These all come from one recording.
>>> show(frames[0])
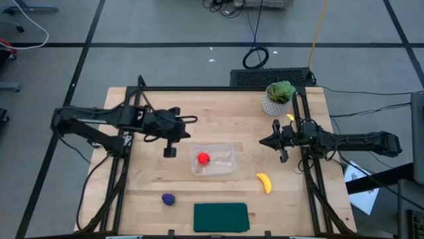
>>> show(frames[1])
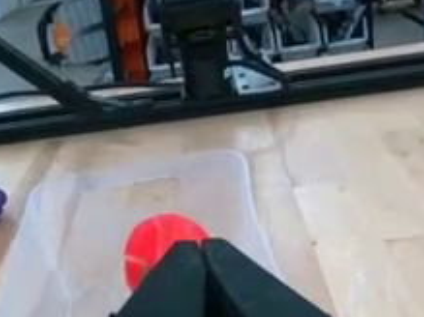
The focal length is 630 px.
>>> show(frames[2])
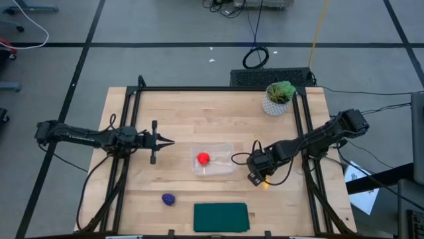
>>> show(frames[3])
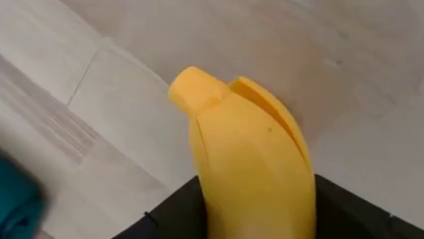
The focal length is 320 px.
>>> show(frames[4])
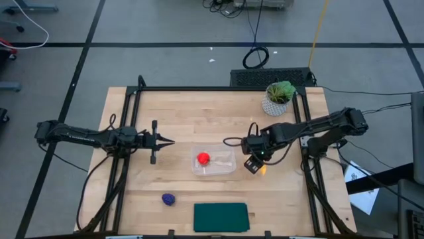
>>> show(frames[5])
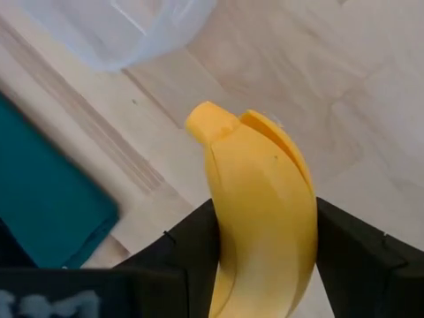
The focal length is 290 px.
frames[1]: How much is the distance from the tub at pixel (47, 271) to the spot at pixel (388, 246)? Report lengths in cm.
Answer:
24.1
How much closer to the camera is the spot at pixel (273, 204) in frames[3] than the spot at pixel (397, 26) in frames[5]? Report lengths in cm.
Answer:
9.4
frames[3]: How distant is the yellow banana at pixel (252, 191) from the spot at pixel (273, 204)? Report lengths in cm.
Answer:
0.7
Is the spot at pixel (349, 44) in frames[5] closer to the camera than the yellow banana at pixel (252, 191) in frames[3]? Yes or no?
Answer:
No
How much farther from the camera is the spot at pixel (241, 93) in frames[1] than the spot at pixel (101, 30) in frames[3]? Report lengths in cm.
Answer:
57.4
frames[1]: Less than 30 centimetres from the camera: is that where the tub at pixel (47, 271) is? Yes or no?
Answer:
No
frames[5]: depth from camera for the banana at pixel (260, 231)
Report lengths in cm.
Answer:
8.2
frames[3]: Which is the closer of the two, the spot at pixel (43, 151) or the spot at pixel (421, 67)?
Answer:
spot at pixel (421, 67)
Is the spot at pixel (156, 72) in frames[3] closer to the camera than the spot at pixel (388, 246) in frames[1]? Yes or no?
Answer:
Yes
